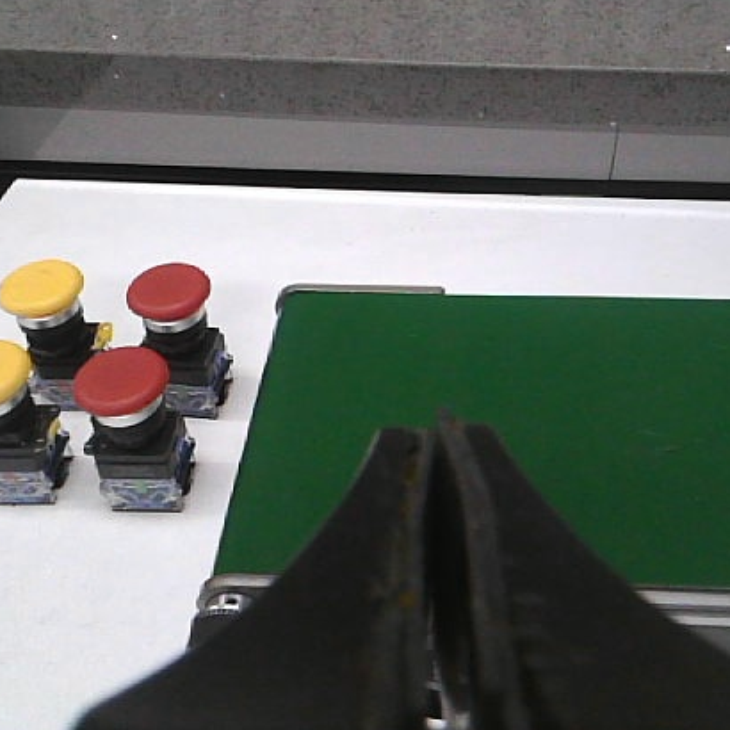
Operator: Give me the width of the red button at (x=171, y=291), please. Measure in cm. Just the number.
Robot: 3.7
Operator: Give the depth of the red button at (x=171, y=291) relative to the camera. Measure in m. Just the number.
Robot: 0.405
